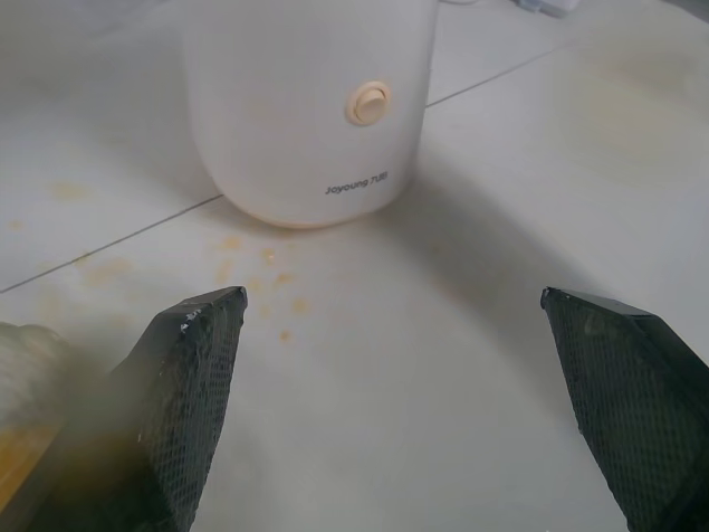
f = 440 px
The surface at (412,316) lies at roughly 227 millimeters from the camera.
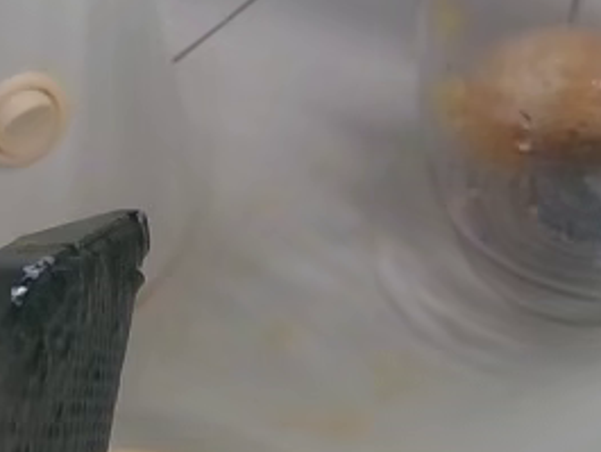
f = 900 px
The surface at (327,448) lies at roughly 228 millimeters from the camera.
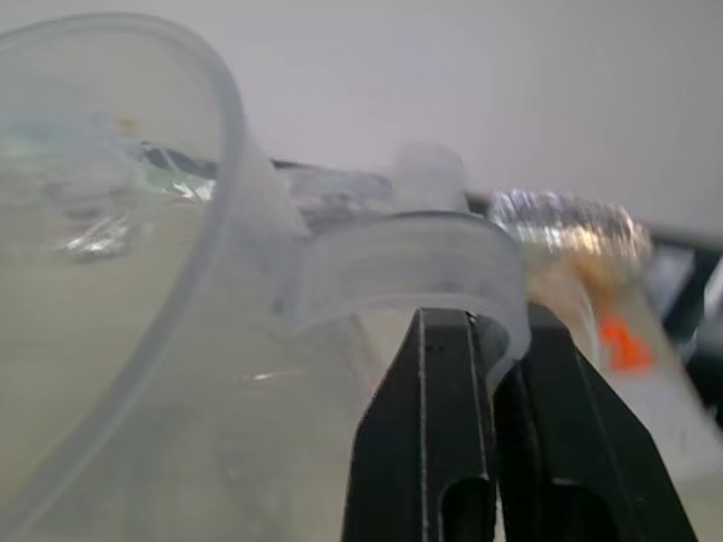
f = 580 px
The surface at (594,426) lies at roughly 62 millimeters from the camera.
